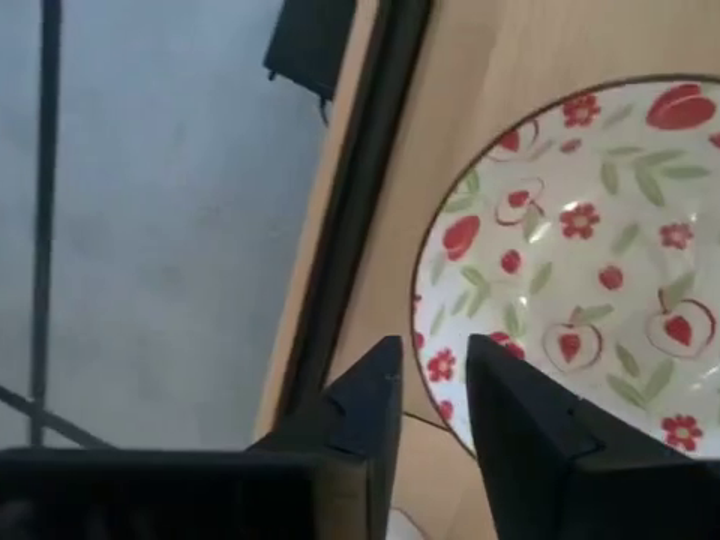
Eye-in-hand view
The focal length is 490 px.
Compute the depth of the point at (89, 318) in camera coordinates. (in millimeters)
Somewhere near 1603 millimeters.
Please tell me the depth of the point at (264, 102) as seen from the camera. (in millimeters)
About 1202 millimeters.
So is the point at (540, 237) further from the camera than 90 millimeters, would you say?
yes
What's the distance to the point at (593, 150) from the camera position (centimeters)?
13.7 centimeters.
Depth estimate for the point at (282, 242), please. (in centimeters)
Maybe 126.5 centimeters.
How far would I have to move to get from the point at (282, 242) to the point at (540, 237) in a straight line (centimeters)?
Looks like 113.4 centimeters.
